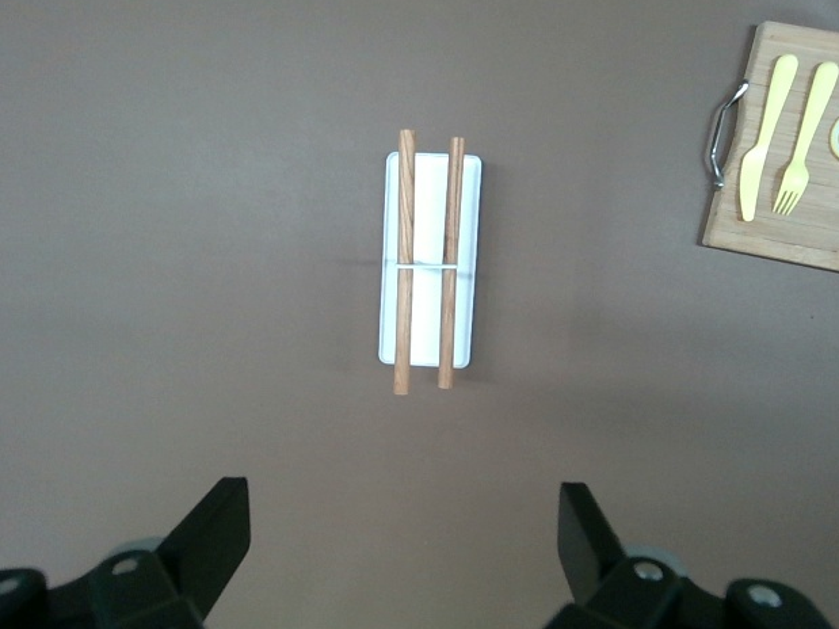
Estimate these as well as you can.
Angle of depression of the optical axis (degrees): 82
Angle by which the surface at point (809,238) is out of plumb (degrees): 88
